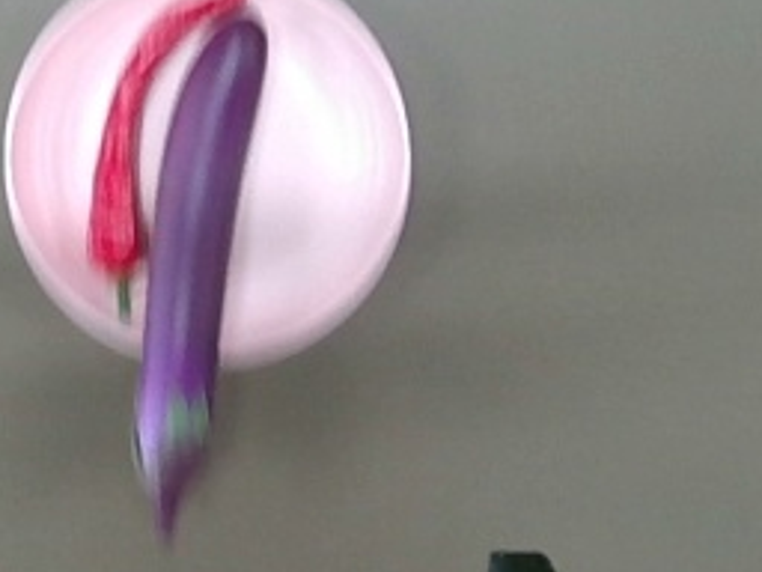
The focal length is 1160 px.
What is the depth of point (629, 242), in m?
0.59
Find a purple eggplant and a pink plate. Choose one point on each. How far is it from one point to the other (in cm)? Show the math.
Purple eggplant: at (203, 156), depth ≈ 55.6 cm
Pink plate: at (328, 159), depth ≈ 58.2 cm
Gap across the image ≈ 6.2 cm
Depth gap = 58.2 - 55.6 = 2.6 cm
Total distance = sqrt(gap across the image^2 + depth gap^2) = sqrt(6.2^2 + 2.6^2) = 6.7 cm
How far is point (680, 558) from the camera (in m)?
0.61
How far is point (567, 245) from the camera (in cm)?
59.0
